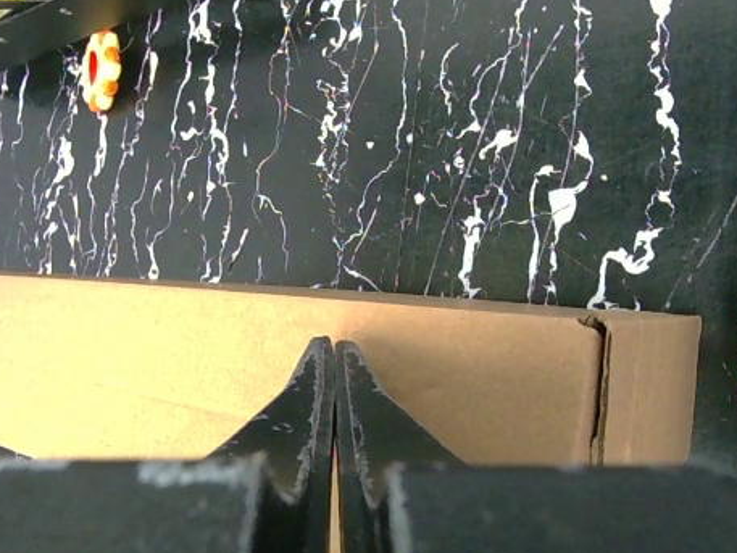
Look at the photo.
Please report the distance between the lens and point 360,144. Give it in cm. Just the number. 38.1
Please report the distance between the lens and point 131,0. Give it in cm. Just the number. 44.2
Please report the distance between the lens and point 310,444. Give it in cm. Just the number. 8.6
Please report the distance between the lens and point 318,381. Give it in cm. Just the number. 11.4
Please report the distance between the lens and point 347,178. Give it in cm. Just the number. 38.4
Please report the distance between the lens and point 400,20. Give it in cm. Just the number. 37.2
